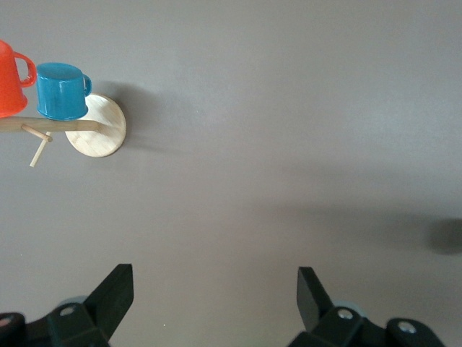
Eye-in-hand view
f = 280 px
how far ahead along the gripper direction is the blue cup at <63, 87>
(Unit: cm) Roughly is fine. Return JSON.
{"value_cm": 28}
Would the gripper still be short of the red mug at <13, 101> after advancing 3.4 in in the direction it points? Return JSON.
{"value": true}
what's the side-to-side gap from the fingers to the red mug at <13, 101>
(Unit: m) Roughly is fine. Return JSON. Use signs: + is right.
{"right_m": -0.25}
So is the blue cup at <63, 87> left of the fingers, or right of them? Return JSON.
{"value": "left"}
